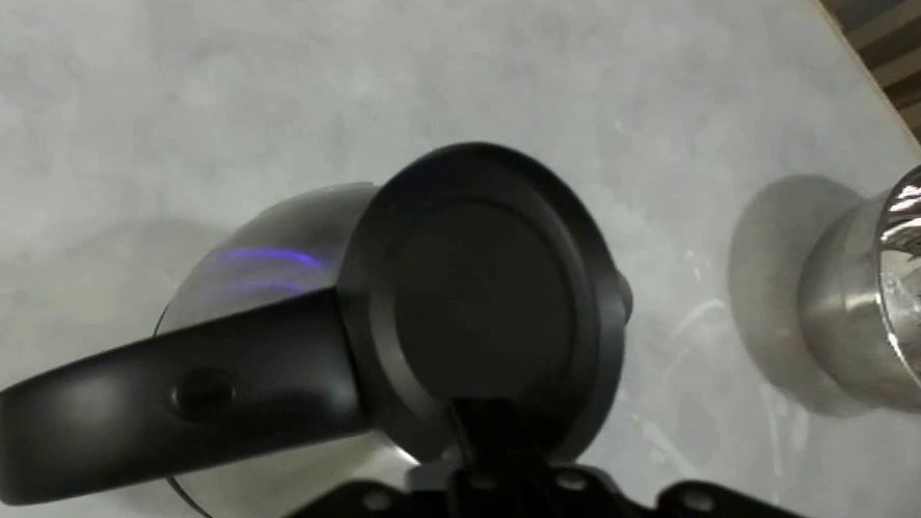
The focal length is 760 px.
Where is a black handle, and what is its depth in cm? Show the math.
Position in the image: (231, 389)
Endpoints: (150, 339), (182, 471)
Apparent span = sqrt((182 - 150)^2 + (471 - 339)^2) = 136 px
Real span ≈ 3.6 cm
Depth = focal length * real span / apparent span = 760 * 3.6 / 136 = 20.1 cm
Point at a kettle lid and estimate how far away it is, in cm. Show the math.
Position in the image: (485, 294)
Endpoints: (341, 302), (629, 300)
Apparent span = sqrt((629 - 341)^2 + (302 - 300)^2) = 288 px
Real span ≈ 7.9 cm
Depth = focal length * real span / apparent span = 760 * 7.9 / 288 = 20.8 cm
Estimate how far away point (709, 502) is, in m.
0.119
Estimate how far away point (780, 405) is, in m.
0.571
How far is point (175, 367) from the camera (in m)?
0.202
